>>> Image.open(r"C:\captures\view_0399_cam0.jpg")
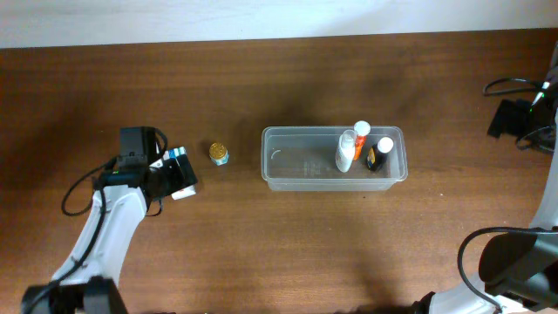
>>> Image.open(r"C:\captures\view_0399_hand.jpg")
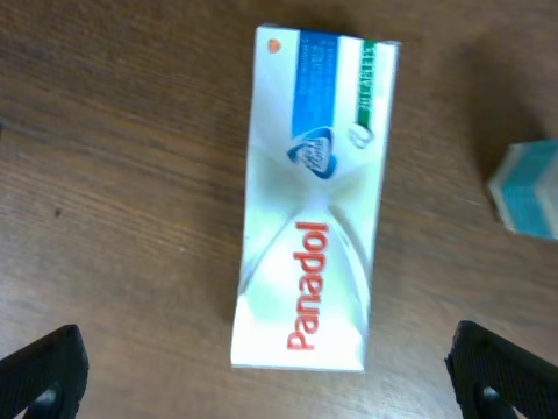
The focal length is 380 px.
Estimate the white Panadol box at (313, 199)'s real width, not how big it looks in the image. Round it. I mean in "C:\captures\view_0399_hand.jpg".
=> Around 2 inches across.
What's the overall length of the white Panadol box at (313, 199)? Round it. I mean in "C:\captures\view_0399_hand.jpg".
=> About 5 inches.
